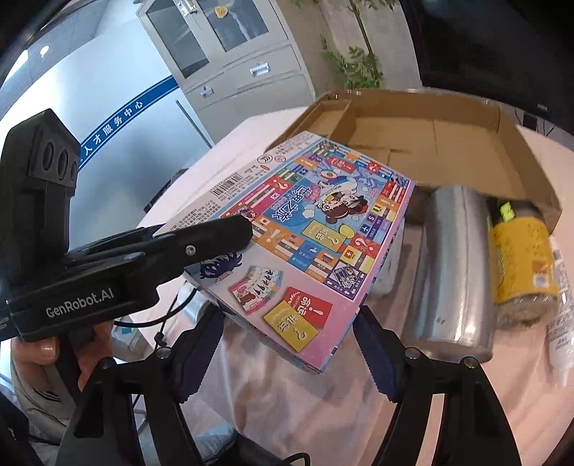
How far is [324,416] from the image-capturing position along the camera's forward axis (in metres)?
0.167

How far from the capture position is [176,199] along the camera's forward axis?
0.566 metres

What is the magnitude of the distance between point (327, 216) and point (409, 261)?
0.148 m

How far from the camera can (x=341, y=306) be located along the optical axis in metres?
0.107

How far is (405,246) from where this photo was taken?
241mm

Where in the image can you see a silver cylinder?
[451, 265]

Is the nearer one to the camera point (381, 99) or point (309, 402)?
point (309, 402)

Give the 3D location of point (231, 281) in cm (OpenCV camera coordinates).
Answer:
(-2.9, 1.8, 11.2)

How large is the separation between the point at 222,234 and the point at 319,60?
99.5cm

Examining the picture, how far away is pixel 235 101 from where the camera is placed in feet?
3.015

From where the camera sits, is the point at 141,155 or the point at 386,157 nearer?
the point at 386,157

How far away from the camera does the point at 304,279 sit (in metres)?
0.115

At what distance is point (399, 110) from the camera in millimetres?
376

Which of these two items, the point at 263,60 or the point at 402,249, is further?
the point at 263,60

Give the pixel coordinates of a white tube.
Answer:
[559,322]

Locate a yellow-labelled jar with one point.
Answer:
(519,262)

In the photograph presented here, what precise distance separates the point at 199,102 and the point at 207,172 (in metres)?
0.815

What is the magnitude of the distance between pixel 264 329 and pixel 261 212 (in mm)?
75

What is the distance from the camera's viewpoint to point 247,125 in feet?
2.379

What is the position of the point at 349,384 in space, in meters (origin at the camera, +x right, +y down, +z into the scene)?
(0.061, 0.135, 0.180)
